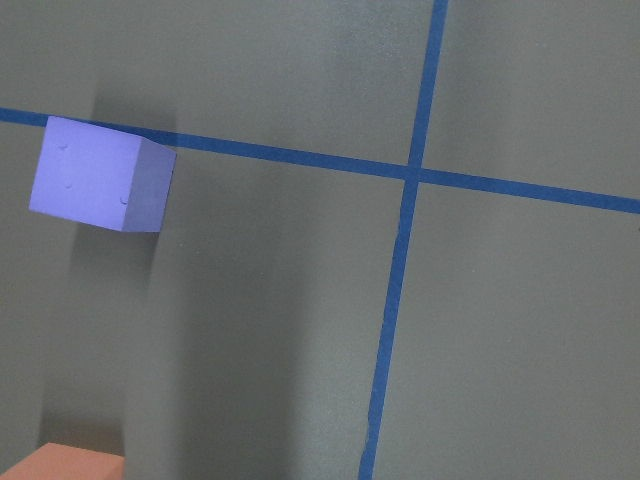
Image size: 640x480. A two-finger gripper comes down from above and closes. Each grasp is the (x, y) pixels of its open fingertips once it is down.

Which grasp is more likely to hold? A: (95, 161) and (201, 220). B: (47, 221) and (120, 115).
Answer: B

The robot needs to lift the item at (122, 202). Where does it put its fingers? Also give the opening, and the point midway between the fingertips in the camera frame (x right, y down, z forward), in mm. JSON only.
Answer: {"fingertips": [[95, 239], [122, 118]], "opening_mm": 85, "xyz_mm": [-144, -40, 313]}

